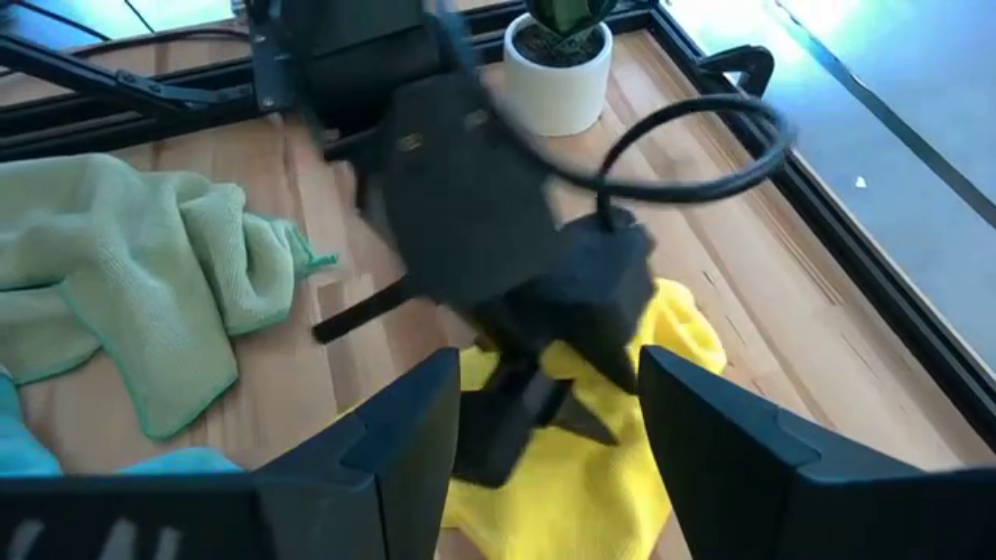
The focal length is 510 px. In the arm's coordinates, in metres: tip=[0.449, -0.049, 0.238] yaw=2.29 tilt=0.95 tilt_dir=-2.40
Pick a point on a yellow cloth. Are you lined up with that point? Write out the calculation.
Yellow cloth: at (579, 507)
Going straight down, the gripper lands at: (533, 529)
Offset right in the picture ≈ 0.030 m
Offset up in the picture ≈ 0.013 m
Picture right, in the arm's axes = (cos(yaw), sin(yaw)) = (cos(2.29), sin(2.29)) = (-0.659, 0.752)
Picture up, in the arm's axes = (-sin(yaw), cos(yaw)) = (-0.752, -0.659)
Move = offset right × picture right + offset up × picture up = 0.030 × (-0.659, 0.752) + 0.013 × (-0.752, -0.659) = (-0.030, 0.014) m
Target = tip + move = (0.449, -0.049) + (-0.030, 0.014) = (0.419, -0.035) m
Distance to move = √((-0.030)² + 0.014²) = 0.033 m
Lined up (within 0.02 m)? 0.033 ≥ 0.02, so no
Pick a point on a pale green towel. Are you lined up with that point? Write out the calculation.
Pale green towel: at (147, 273)
Going straight down, the gripper lands at: (533, 529)
Offset right in the picture ≈ -0.277 m
Offset up in the picture ≈ 0.162 m
Picture right, in the arm's axes = (cos(yaw), sin(yaw)) = (cos(2.29), sin(2.29)) = (-0.659, 0.752)
Picture up, in the arm's axes = (-sin(yaw), cos(yaw)) = (-0.752, -0.659)
Move = offset right × picture right + offset up × picture up = -0.277 × (-0.659, 0.752) + 0.162 × (-0.752, -0.659) = (0.061, -0.315) m
Target = tip + move = (0.449, -0.049) + (0.061, -0.315) = (0.510, -0.364) m
Distance to move = √(0.061² + (-0.315)²) = 0.321 m
Lined up (within 0.02 m)? 0.321 ≥ 0.02, so no
